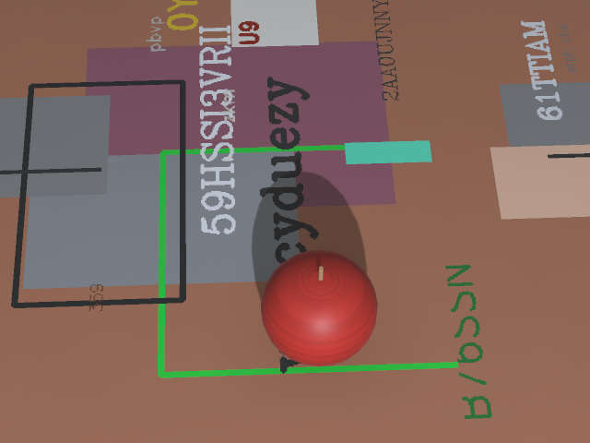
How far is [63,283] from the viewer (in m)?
0.823

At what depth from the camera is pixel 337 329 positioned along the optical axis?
75.2 cm

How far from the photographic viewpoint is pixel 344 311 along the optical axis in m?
0.753

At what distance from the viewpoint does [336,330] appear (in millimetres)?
753

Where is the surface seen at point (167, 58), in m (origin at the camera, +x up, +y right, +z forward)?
(0.104, -0.082, 0.922)

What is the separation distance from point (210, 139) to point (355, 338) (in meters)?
0.187

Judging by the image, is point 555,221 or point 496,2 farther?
point 496,2

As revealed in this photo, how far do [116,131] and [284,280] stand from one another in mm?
184

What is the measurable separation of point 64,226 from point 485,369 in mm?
259

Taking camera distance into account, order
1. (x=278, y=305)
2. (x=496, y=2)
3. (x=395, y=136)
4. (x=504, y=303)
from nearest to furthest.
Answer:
(x=278, y=305), (x=504, y=303), (x=395, y=136), (x=496, y=2)

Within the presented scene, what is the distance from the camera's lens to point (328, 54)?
0.925m

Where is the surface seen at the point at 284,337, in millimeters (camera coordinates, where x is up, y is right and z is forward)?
(-61, -6, 760)

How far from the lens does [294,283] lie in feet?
2.486

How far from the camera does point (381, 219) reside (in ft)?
2.793

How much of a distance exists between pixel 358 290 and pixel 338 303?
0.014 metres

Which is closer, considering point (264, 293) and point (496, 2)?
point (264, 293)

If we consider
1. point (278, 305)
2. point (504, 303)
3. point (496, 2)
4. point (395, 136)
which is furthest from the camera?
point (496, 2)

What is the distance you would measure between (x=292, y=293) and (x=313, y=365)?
1.74 inches

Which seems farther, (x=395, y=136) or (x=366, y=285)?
(x=395, y=136)

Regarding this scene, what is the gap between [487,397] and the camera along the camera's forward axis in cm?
78.4

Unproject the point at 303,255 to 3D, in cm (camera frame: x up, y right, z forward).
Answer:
(-1.8, 0.5, 77.3)

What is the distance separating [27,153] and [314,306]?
0.231 metres

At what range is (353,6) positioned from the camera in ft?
3.117
